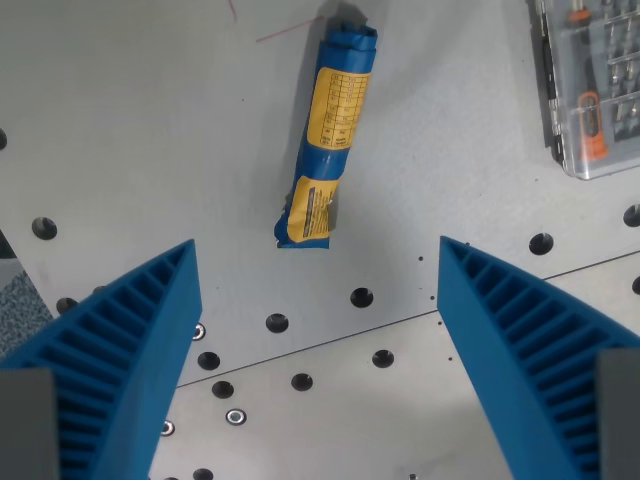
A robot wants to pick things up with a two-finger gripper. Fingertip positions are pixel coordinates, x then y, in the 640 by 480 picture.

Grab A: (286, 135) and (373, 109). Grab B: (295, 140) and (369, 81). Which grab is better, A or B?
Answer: A

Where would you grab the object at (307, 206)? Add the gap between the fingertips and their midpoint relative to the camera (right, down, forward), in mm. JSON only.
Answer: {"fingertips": [[285, 133], [362, 148]], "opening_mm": 54, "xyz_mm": [1, -72, 411]}

